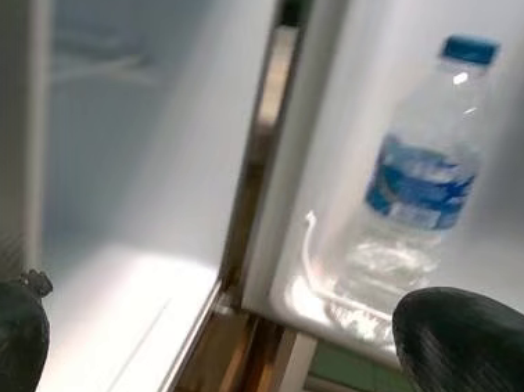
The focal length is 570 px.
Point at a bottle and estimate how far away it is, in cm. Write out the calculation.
Position in the image: (386, 254)
Edge pixels: (351, 333), (482, 40)
Size in the image = √((482 − 351)² + (333 − 40)²) = 321 px
Physical size ≈ 23.5 cm
Distance from the camera = focal length × physical size / size in the image = 570 × 23.5 / 321 = 41.7 cm
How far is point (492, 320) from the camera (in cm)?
7.9
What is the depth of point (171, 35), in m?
0.449
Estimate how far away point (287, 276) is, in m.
0.480
